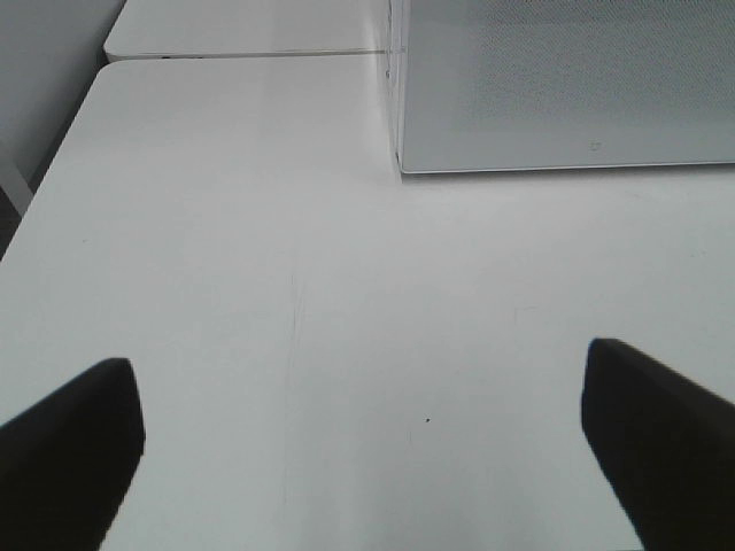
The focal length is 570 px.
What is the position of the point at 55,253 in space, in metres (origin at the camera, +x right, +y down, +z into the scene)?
(-0.267, 0.002, 0.493)

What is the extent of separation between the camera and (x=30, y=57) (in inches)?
23.26

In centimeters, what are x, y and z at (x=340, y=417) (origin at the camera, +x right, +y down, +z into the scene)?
(-1.7, 11.3, 38.6)

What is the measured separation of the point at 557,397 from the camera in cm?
39.2

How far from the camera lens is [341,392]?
398 millimetres

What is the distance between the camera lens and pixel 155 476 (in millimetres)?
362

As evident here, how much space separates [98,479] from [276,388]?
30.4cm

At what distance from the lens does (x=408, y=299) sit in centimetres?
45.1

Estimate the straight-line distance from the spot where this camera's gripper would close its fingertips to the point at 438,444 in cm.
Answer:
27.3

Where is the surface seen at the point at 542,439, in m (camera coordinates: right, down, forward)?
(0.116, 0.123, 0.373)

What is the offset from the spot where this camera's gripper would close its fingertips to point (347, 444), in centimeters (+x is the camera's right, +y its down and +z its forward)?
(-1.2, 9.6, 25.2)

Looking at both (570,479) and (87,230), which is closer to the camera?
(570,479)

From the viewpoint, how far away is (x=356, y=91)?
64.6 centimetres

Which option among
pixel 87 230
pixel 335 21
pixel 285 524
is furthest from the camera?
pixel 335 21

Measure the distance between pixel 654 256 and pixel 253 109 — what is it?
425 millimetres

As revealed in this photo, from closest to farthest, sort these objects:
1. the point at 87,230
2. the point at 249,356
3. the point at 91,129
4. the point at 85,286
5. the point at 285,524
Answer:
the point at 285,524
the point at 249,356
the point at 85,286
the point at 87,230
the point at 91,129

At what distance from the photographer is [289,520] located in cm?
34.3

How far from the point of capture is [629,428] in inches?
4.11

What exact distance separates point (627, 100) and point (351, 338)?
0.997 feet

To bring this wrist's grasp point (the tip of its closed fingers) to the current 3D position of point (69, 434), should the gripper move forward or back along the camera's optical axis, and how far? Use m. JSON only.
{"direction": "back", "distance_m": 0.027}

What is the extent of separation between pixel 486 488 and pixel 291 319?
0.184 m

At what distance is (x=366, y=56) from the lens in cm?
69.6

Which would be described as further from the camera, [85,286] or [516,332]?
[85,286]

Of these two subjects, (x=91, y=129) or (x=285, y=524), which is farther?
(x=91, y=129)

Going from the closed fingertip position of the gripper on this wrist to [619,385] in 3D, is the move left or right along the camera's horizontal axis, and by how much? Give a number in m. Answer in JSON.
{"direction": "right", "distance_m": 0.047}

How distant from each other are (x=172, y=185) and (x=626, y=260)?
0.414 meters

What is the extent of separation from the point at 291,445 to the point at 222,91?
433 mm
